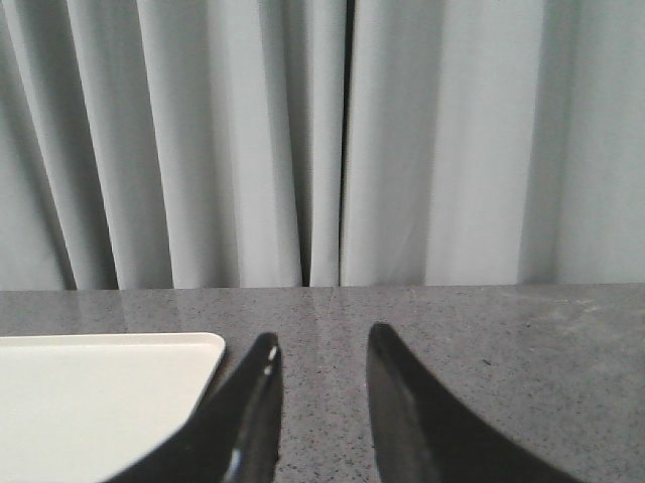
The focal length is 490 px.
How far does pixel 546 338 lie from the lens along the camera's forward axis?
0.523m

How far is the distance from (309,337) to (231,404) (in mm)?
481

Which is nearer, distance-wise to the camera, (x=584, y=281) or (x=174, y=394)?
(x=174, y=394)

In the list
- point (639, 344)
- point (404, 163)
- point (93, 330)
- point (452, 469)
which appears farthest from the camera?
point (404, 163)

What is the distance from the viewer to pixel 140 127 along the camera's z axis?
0.678 meters

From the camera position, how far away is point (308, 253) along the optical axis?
69.7cm

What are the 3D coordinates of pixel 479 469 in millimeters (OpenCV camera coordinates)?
(19, 29, 61)

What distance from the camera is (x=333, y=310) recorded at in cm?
61.2

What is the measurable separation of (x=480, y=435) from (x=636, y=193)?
672 millimetres

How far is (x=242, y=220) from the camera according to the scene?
2.266ft

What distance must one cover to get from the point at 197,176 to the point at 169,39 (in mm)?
174

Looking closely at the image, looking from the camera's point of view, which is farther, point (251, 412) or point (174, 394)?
point (174, 394)

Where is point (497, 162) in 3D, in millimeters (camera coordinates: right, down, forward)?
(223, -84, 624)

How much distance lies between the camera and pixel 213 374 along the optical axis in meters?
0.488

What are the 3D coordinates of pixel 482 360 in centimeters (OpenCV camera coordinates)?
(15.9, 12.8, 48.8)

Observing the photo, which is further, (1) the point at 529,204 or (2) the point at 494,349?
(1) the point at 529,204

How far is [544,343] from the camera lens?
0.512 m

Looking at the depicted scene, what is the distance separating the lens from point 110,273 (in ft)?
2.493

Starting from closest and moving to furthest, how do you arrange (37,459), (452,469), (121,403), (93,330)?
1. (452,469)
2. (37,459)
3. (121,403)
4. (93,330)

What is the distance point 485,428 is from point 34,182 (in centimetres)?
76.8

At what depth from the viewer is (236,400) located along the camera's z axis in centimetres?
8.2

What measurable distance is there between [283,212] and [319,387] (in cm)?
26.9

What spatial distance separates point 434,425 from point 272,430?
0.110 feet
